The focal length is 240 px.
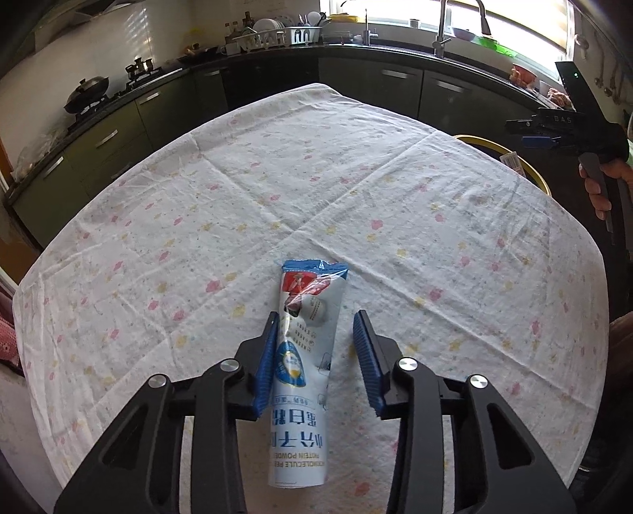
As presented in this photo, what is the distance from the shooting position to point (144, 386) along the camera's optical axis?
0.06 metres

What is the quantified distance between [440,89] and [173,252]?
33.06 inches

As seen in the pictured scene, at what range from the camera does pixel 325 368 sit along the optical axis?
10.1 cm

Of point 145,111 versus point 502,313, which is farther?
point 145,111

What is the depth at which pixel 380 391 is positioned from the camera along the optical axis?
0.07 meters

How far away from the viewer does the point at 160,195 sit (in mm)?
214

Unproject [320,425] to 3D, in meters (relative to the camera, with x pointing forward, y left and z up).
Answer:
(0.080, -0.003, -0.065)

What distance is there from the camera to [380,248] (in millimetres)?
159

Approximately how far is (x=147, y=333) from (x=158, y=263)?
0.06 meters

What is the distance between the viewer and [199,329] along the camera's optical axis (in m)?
0.13

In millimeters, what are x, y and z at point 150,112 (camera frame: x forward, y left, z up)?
(919, 891, 813)

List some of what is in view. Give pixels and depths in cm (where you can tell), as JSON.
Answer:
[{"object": "flowered tablecloth", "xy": [277, 190], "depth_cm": 20.1}, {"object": "bin", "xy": [535, 174]}]

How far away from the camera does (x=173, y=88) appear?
94.3 cm

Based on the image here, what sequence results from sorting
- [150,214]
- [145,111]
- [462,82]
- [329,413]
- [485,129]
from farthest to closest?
1. [145,111]
2. [485,129]
3. [462,82]
4. [150,214]
5. [329,413]

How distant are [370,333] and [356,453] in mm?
61

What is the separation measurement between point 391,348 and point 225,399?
0.07m

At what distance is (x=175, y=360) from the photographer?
4.57 inches

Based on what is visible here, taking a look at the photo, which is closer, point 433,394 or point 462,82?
point 433,394
